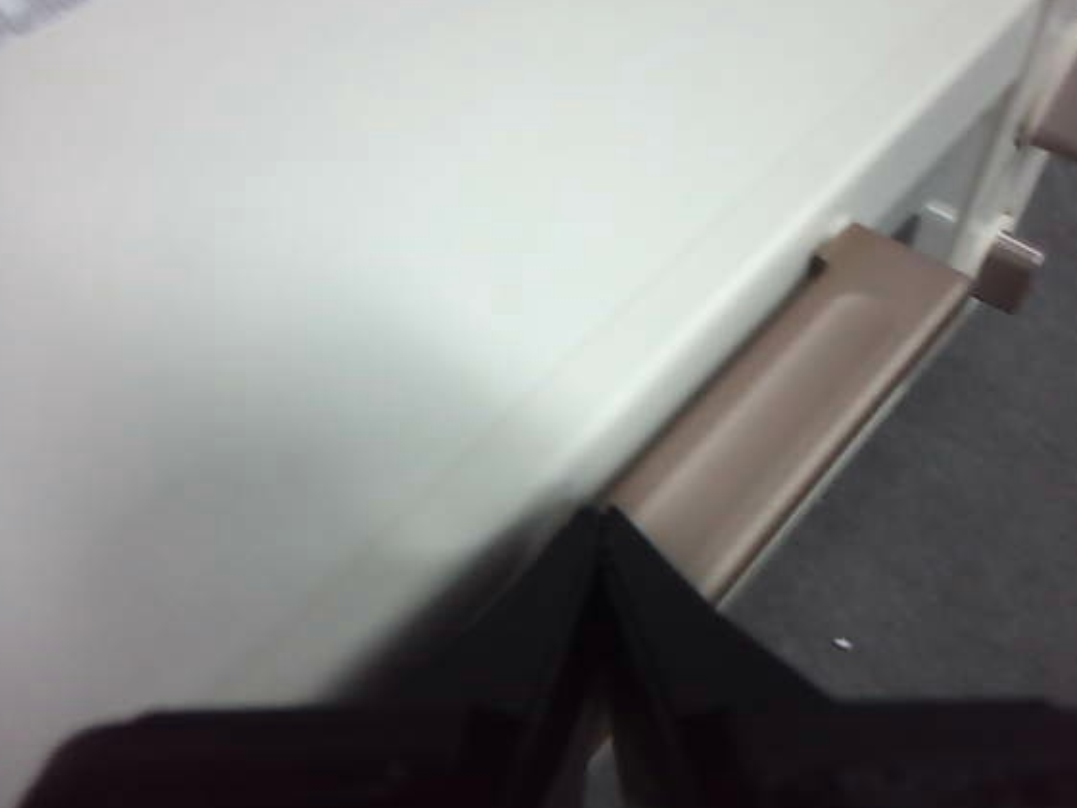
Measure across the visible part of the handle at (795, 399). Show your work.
Actual size ≈ 2.6 cm
Edges: (739, 350), (846, 444)
Size in the image = √((846 - 739)² + (444 - 350)²) = 142 px
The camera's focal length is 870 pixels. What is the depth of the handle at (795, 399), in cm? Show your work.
Depth = focal length · actual size / size in the image = 870 · 2.6 / 142 = 15.9 cm
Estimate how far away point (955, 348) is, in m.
0.387
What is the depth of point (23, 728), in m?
0.121
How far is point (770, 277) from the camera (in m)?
0.161
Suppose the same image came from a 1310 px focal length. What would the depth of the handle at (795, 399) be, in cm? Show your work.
Depth = focal length · actual size / size in the image = 1310 · 2.6 / 142 = 24.0 cm
